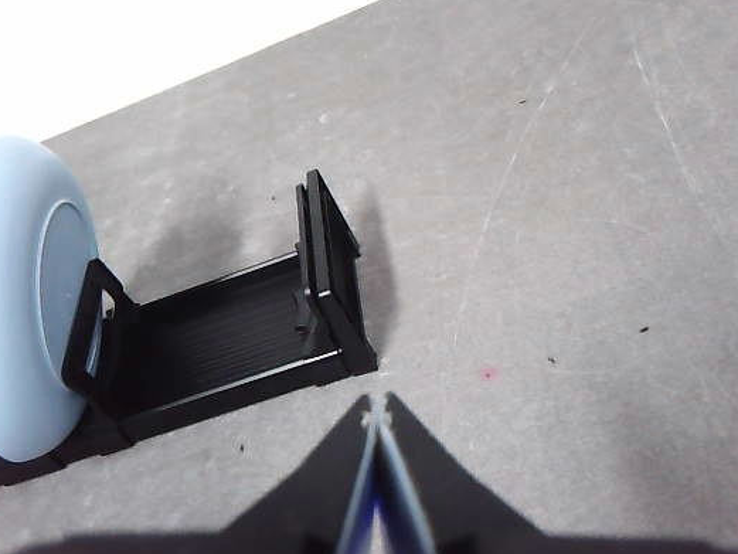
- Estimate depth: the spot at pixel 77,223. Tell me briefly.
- In this image, the depth of the spot at pixel 77,223 is roughly 42.2 centimeters.
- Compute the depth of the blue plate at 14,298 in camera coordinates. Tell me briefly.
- The camera is separated from the blue plate at 14,298 by 32.9 centimeters.
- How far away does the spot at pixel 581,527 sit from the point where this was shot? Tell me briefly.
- The camera is separated from the spot at pixel 581,527 by 29.9 centimeters.
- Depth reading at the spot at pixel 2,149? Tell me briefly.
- The spot at pixel 2,149 appears at a camera distance of 35.3 centimeters.
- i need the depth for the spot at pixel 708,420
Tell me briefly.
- The range from the camera to the spot at pixel 708,420 is 31.1 centimeters.
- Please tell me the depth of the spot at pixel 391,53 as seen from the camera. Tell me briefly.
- The depth of the spot at pixel 391,53 is 65.3 centimeters.
